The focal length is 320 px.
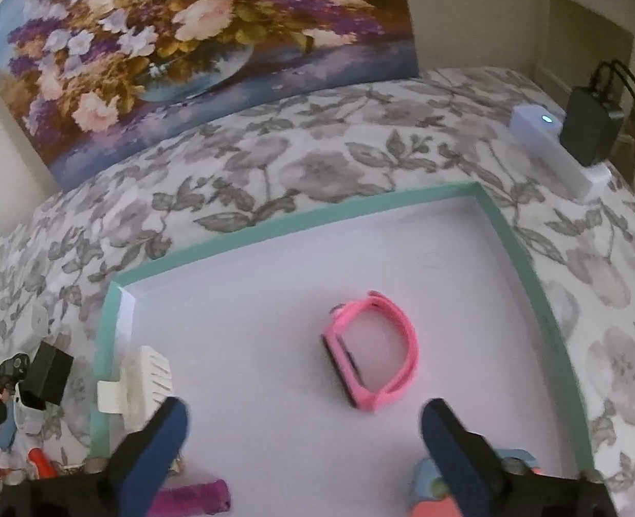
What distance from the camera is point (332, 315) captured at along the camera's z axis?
19.2cm

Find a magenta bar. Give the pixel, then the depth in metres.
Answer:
(188, 502), 0.130 metres

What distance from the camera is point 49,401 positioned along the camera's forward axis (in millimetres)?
184

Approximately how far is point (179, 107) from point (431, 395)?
0.43 m

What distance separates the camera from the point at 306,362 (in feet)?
0.58

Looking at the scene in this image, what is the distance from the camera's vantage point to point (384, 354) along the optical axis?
0.17 meters

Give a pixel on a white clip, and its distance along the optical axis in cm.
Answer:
(142, 383), 15.8 cm

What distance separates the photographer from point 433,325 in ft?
0.58

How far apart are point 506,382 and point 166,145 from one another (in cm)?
45.4

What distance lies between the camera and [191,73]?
13.31 inches

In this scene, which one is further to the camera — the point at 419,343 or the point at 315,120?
the point at 315,120

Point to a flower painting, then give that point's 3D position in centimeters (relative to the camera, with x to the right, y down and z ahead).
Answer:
[193, 51], at (-14.8, -27.0, 31.7)

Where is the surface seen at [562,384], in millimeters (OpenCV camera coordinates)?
(141, 63, 129)

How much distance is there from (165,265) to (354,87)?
1.024 ft

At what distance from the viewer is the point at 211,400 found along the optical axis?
175 millimetres

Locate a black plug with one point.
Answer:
(591, 126)

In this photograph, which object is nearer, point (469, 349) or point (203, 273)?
point (469, 349)

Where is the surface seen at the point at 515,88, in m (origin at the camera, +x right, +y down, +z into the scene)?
(0.272, -0.248, 0.329)

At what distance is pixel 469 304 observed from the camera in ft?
0.59

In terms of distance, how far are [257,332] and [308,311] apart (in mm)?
36

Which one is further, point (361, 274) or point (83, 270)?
point (83, 270)

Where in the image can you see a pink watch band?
(373, 355)
